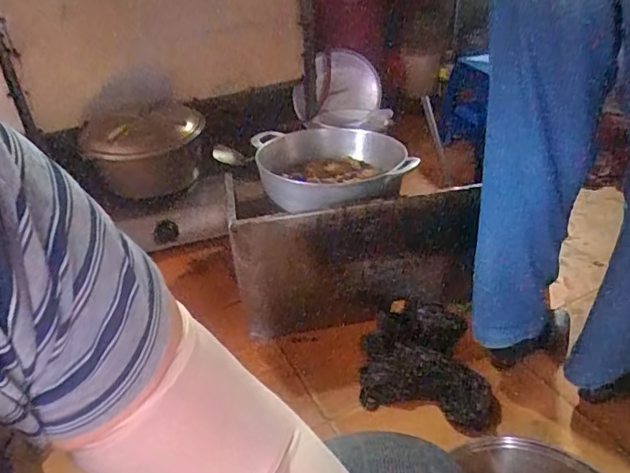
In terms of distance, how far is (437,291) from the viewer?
1104mm

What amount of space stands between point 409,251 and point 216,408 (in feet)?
2.622

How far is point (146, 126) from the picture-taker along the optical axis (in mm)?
1551

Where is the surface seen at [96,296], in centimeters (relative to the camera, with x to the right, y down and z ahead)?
(-8.8, 2.4, 21.0)

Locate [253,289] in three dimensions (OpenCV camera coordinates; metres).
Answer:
(-0.132, 0.112, 1.115)

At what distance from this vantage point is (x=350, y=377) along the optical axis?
3.432ft

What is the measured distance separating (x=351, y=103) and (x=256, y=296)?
1242 mm

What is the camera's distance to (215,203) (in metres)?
1.595

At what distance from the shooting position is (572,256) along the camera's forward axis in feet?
4.503

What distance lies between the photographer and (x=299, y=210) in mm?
1057

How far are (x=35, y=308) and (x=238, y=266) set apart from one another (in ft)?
2.903

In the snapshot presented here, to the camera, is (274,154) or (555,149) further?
(274,154)

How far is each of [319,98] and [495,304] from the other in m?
1.389

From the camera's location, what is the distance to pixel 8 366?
187 mm

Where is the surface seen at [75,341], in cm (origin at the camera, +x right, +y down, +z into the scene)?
(-9.2, 4.1, 20.2)

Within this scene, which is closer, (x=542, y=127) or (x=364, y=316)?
(x=542, y=127)

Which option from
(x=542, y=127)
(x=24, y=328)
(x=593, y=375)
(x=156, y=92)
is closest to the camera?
(x=24, y=328)

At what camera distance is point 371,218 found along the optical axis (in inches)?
40.80

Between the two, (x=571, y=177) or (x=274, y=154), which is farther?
(x=274, y=154)

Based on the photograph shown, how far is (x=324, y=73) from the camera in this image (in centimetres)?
208.9

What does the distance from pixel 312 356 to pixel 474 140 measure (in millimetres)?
926

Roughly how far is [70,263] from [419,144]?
1759 mm

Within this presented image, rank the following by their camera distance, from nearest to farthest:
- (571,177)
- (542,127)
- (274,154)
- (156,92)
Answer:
(542,127)
(571,177)
(274,154)
(156,92)
